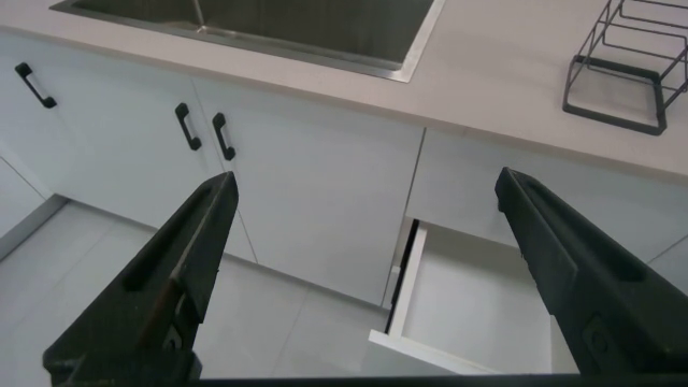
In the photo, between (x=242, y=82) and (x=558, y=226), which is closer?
(x=558, y=226)

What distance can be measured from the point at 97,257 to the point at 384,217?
995 millimetres

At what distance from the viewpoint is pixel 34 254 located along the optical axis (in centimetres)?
111.2

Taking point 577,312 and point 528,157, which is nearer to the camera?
point 577,312

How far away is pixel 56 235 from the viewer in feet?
3.783

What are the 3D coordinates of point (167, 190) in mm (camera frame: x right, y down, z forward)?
(-428, -14, 856)

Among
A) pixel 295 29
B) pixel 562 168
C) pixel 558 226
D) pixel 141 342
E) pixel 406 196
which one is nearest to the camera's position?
pixel 141 342

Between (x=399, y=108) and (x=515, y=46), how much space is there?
303 millimetres

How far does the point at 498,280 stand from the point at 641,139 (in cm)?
38.2

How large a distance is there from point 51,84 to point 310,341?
0.861m

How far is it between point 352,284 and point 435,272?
0.807ft

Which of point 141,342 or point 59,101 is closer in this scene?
point 141,342

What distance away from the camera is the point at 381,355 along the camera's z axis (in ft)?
1.723

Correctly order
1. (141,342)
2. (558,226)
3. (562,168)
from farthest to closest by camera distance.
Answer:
(562,168)
(558,226)
(141,342)

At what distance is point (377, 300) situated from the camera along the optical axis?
3.037 ft

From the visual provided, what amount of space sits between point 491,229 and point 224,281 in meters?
0.818

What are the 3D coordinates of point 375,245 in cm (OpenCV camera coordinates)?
(7.5, 10.4, 73.2)

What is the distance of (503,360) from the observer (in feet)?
2.074

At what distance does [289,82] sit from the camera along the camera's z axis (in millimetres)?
487

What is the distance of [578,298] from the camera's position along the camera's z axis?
0.083m

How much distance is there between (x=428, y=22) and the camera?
0.660 m

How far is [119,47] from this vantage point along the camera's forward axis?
0.543m

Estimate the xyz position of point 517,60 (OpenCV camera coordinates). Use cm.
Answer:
(29.6, -22.6, 57.0)
